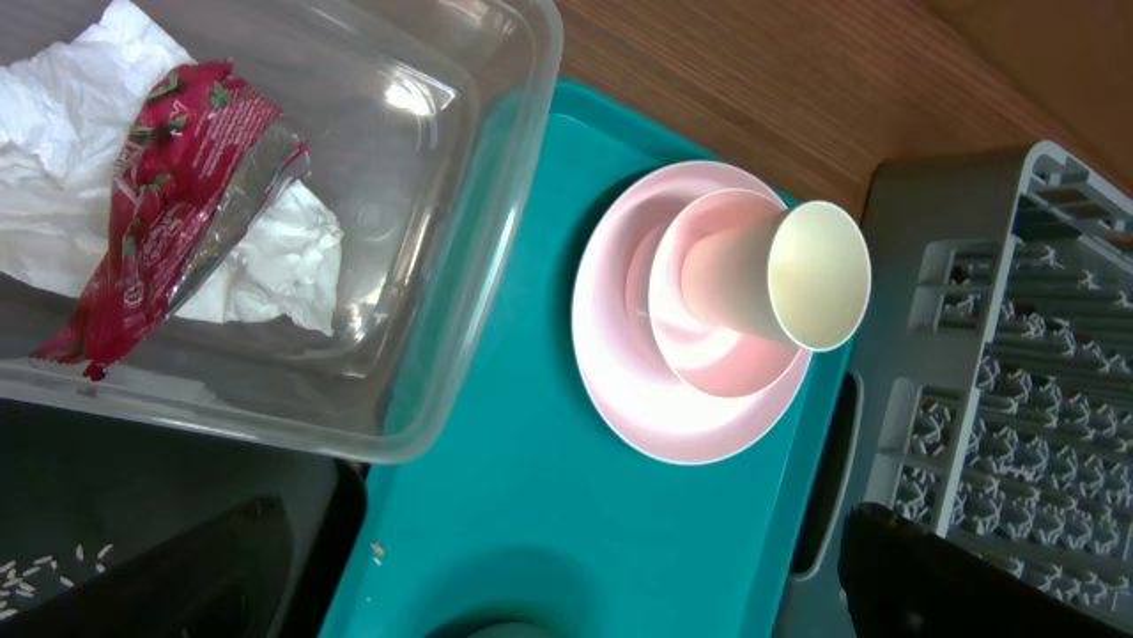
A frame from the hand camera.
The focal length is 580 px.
<question>Going from the cup at 776,272 to the teal tray at 585,539, what are the camera-frame left/right, up/down and forward/back distances?</question>
<answer>Left: 0.098 m; down: 0.161 m; forward: 0.058 m</answer>
<question>Is the 0.03 m opening of the gripper too small for the cup? Reply YES or NO.</question>
<answer>YES</answer>
